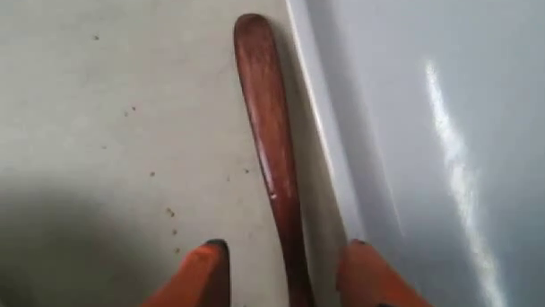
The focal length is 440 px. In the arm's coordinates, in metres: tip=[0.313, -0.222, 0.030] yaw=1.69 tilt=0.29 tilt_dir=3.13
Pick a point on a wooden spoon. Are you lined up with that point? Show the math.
Wooden spoon: at (268, 128)
Where the gripper would land: (286, 244)
Gap right in the picture ≈ -0.007 m
Gap up in the picture ≈ 0.038 m
Picture right, in the arm's axes = (cos(yaw), sin(yaw)) = (cos(1.69), sin(1.69)) = (-0.119, 0.993)
Picture up, in the arm's axes = (-sin(yaw), cos(yaw)) = (-0.993, -0.119)
Move = gap right * picture right + gap up * picture up = -0.007 * (-0.119, 0.993) + 0.038 * (-0.993, -0.119) = (-0.037, -0.011) m
Target = tip + move = (0.313, -0.222) + (-0.037, -0.011) = (0.276, -0.233) m
Distance to move = sqrt((-0.037)^2 + (-0.011)^2) = 0.039 m
Lined up (within 0.02 m)? 0.039 >= 0.02, so no
